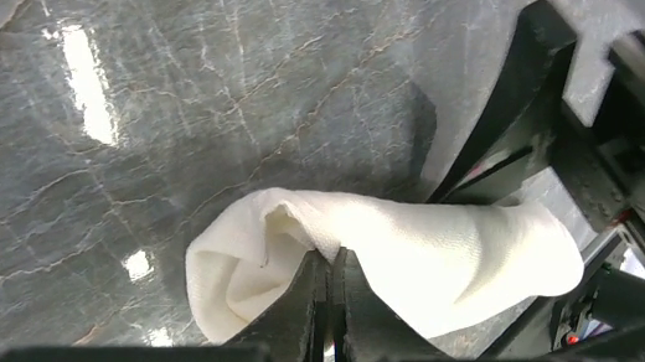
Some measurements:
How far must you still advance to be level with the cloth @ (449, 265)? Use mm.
19 mm
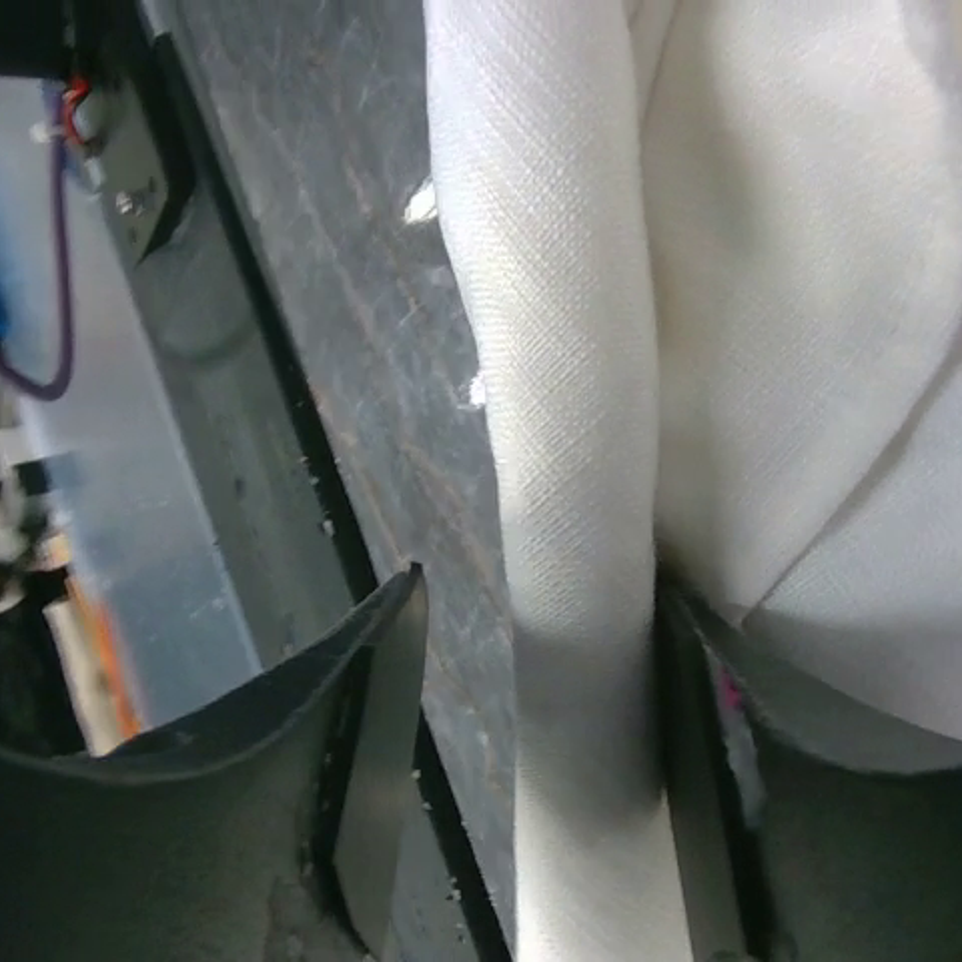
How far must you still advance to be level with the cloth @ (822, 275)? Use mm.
16 mm
